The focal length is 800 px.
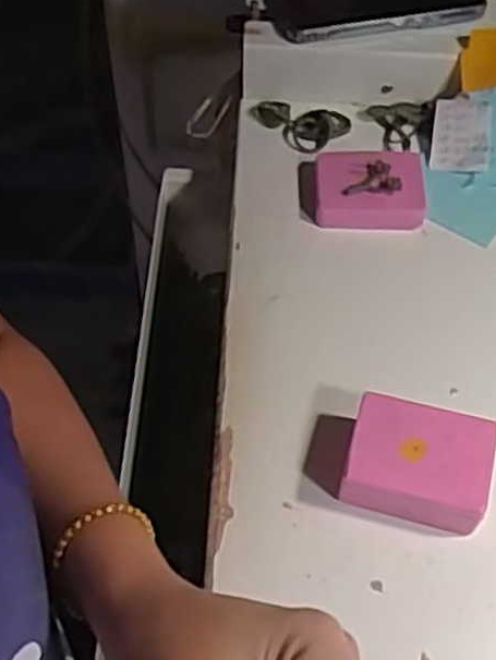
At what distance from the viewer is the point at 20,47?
4.714 ft

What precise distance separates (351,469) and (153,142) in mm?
664

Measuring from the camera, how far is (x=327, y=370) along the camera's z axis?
0.460 m

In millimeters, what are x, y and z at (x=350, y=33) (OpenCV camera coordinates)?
(72, -205, 565)

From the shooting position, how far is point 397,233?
0.520 m

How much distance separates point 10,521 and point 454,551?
22.1cm

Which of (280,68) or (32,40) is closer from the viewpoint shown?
(280,68)

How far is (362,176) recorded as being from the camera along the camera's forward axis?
52.4cm

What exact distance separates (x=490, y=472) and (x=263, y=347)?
0.152 metres

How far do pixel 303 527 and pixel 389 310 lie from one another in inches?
5.87

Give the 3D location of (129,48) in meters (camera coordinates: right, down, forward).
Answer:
(-0.125, -0.297, 0.873)

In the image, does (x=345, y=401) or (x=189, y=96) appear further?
(x=189, y=96)

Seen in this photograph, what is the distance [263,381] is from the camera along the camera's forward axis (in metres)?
0.455

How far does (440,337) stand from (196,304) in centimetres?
20.9

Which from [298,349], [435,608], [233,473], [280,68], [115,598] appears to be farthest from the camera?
[280,68]

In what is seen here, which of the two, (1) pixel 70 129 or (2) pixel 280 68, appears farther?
(1) pixel 70 129

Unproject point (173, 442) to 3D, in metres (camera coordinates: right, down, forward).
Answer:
(-0.050, 0.077, 0.544)

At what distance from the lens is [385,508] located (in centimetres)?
41.0

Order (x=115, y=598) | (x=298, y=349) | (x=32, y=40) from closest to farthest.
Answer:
1. (x=115, y=598)
2. (x=298, y=349)
3. (x=32, y=40)

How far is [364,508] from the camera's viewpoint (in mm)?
411

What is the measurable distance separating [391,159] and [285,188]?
7.4 cm

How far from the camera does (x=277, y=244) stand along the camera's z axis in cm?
51.6

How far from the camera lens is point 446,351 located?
1.523 feet
